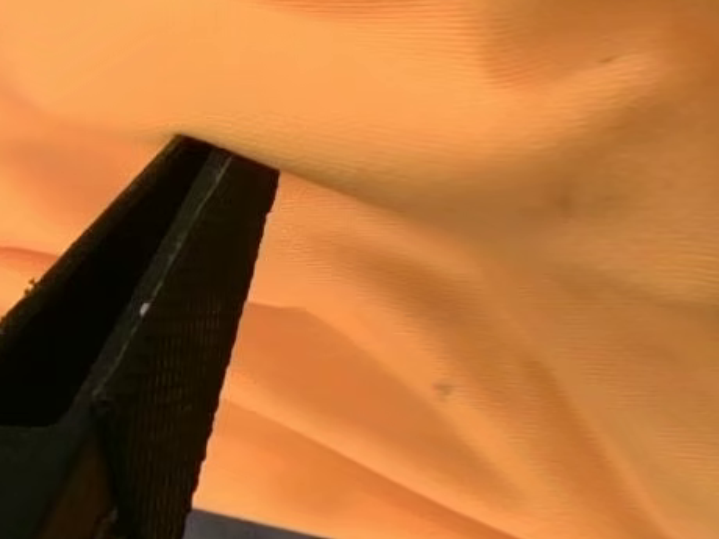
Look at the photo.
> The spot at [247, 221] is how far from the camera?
13 centimetres
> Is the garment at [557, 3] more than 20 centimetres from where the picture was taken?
no
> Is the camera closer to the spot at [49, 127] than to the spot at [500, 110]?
no
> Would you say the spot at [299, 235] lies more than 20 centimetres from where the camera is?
no
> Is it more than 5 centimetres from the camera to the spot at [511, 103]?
yes
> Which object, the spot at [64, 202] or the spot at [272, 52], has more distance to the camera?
the spot at [64, 202]
